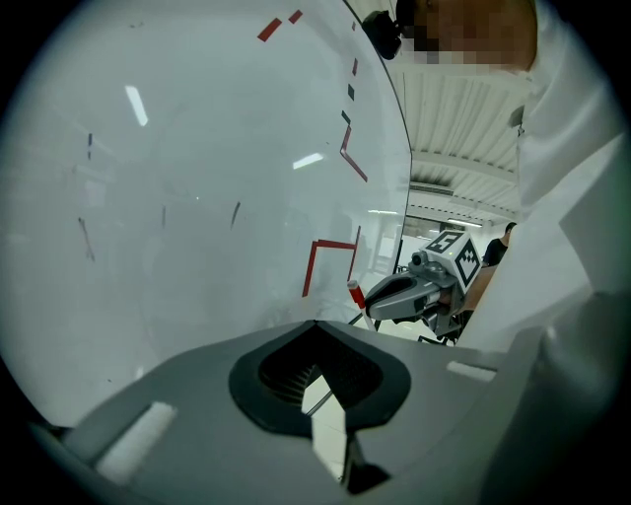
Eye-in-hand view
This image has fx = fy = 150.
<question>Is the point at (181, 283) further away from the camera than the point at (390, 169)? Return a boolean.</question>
<answer>False</answer>
<question>What's the as-the-crow-flies distance from the point at (199, 333) to the point at (181, 283), in inches?</question>
<answer>2.0</answer>
<question>Is the point at (199, 333) more in the foreground than the point at (425, 181)? Return a boolean.</question>
<answer>True</answer>
<question>Relative to the camera, is the point at (355, 318) nearer than the point at (436, 291)? Return a boolean.</question>
<answer>False</answer>
